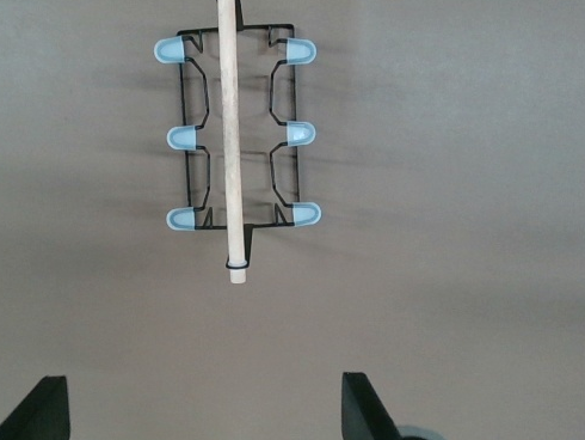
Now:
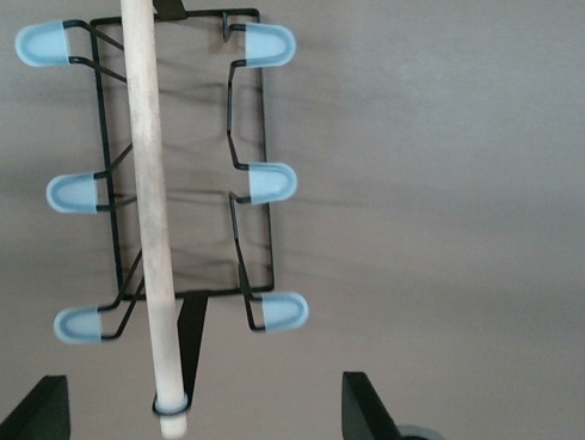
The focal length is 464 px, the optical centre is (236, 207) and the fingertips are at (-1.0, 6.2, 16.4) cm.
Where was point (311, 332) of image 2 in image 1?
[323, 255]
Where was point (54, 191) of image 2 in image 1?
[171, 136]
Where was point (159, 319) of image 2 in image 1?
[234, 218]
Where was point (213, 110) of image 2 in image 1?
[259, 95]
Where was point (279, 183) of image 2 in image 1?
[306, 134]
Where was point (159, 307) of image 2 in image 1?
[234, 214]
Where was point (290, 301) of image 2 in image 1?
[310, 208]
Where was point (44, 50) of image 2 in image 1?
[170, 54]
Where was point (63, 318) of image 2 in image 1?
[172, 214]
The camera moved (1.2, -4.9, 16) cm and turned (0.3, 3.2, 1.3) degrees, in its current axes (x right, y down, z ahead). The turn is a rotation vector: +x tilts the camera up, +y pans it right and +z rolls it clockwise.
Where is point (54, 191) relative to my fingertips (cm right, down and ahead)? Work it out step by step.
Match in image 1: (171, 136)
Lens distortion: small
Without the rotation = (171, 136) rotated by (-0.3, -3.2, -1.3) degrees = (143, 140)
Shift in x = 143 - 54 = 89 px
Pixels from centre = 143 - 236 = -93 px
Depth = (focal length * move right - pixels from centre * move ahead) / shift = (464 * 1.2 - (-93) * 16) / 89 = (556.8 - (-1488)) / 89 = 2044.8 / 89 = 23.0 cm
Right of the camera = (x - centre x) * depth / focal length = (54 - 236) * 23.0 / 464 = -9.0 cm
Down from the camera = (y - centre y) * depth / focal length = (191 - 207) * 23.0 / 464 = -0.8 cm
Offset = (right, down, depth) - fingertips = (-9.0, -0.8, 23.0) - (-1.0, 6.2, 16.4) = (-8.0, -7.0, 6.6) cm
If I closed now, would that point be between the fingertips? no
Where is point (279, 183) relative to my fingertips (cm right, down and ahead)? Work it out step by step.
Match in image 1: (306, 134)
Lens distortion: small
Without the rotation = (306, 134) rotated by (-0.3, -3.2, -1.3) degrees = (278, 136)
Shift in y = 136 - 183 = -47 px
Pixels from centre = 136 - 207 = -71 px
Depth = (focal length * move down - pixels from centre * move ahead) / shift = (464 * (-4.9) - (-71) * 16) / (-47) = (-2273.6 - (-1136)) / (-47) = -1137.6 / (-47) = 24.2 cm
Right of the camera = (x - centre x) * depth / focal length = (279 - 236) * 24.2 / 464 = 2.2 cm
Down from the camera = (y - centre y) * depth / focal length = (183 - 207) * 24.2 / 464 = -1.3 cm
Offset = (right, down, depth) - fingertips = (2.2, -1.3, 24.2) - (-1.0, 6.2, 16.4) = (3.2, -7.5, 7.8) cm
If I closed now, would that point be between the fingertips? no
